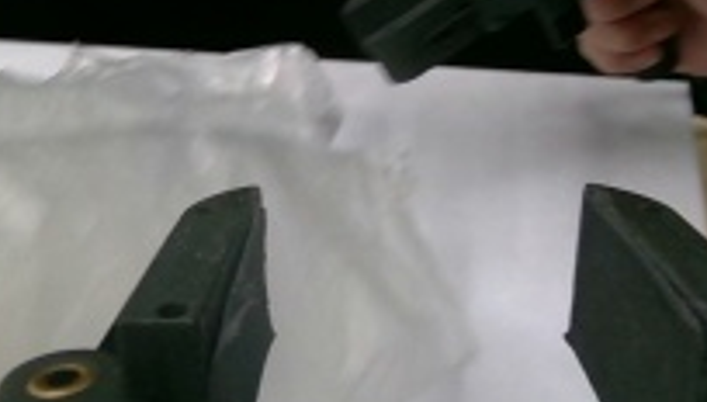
So how far away from us is the surface at (434,60) in this picture (inches)? Leave out the unit.
11.7

From where the camera sits, does the surface at (698,133) lie nearer than the surface at (594,46)?
Nope

Which is closer to the camera if you compare the surface at (178,389) and the surface at (452,126)?
surface at (178,389)

How far into the scene is the surface at (57,50), counting from the camera (inches)? Leave out the unit.
20.1

Say the depth of the surface at (403,289). (in inches) Leave out the unit.
12.3

How distant is the surface at (178,389) from the surface at (452,126) (inches)? Leave out the unit.
14.0

